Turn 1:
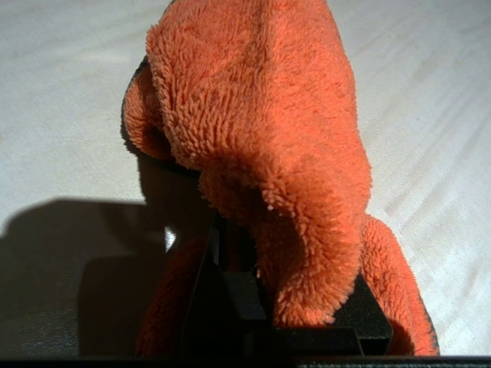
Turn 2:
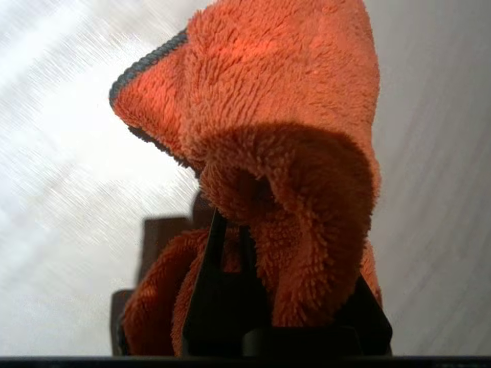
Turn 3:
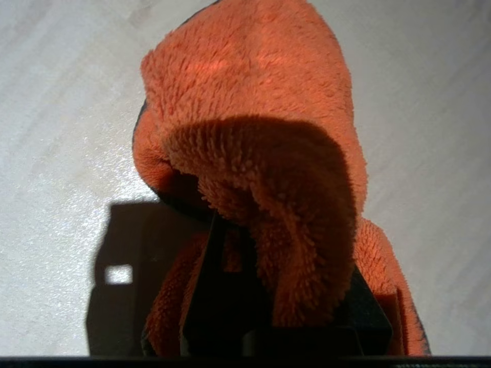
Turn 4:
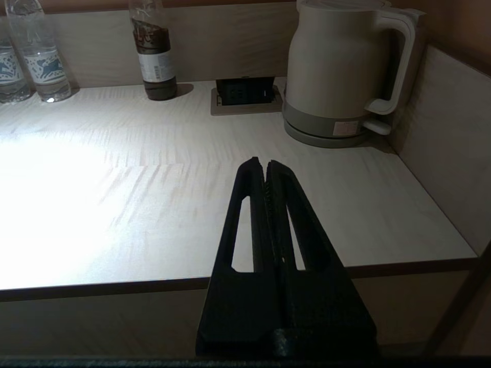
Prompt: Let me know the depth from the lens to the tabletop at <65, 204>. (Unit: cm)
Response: about 41.5 cm

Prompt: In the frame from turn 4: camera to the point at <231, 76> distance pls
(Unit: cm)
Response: about 72.9 cm

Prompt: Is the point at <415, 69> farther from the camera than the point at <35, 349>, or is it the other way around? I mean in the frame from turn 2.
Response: the point at <415, 69>

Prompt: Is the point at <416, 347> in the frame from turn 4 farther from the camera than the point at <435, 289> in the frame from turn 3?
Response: yes

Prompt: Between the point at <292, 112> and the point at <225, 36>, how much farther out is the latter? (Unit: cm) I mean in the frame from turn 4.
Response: about 16.7 cm

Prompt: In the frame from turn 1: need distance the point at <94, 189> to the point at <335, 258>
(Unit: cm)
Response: about 9.2 cm

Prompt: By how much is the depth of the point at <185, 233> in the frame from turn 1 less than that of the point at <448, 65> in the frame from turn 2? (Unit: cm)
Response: 3.8 cm

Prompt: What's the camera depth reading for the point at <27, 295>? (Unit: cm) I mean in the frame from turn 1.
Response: about 10.7 cm

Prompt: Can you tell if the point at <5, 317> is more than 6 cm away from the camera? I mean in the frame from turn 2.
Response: yes

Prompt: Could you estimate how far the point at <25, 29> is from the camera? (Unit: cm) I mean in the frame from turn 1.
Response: about 13.0 cm

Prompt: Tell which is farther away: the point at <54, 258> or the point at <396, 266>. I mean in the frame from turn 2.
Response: the point at <396, 266>

